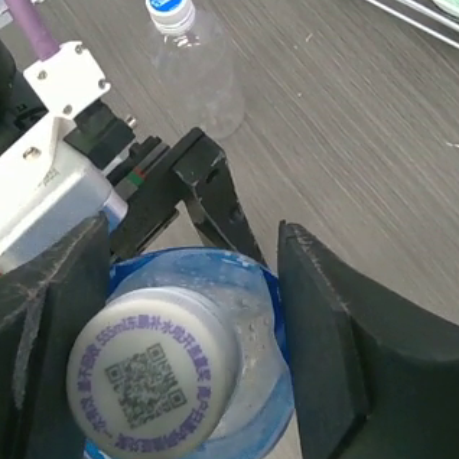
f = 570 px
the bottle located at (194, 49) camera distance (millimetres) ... 427
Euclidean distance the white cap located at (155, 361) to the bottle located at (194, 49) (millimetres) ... 351
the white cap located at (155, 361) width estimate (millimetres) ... 28
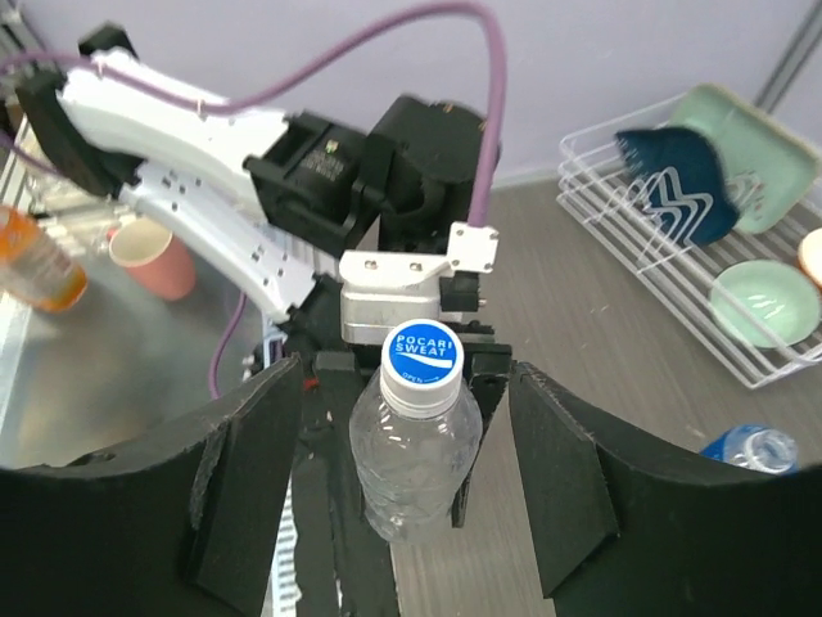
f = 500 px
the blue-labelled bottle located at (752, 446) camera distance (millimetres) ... 391
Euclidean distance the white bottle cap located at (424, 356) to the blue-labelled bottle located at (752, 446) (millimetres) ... 351
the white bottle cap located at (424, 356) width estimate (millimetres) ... 28
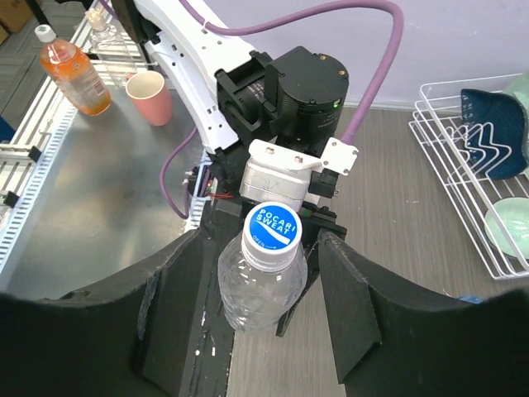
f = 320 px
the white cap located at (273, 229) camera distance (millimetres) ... 158
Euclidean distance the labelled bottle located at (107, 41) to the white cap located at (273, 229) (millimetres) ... 765
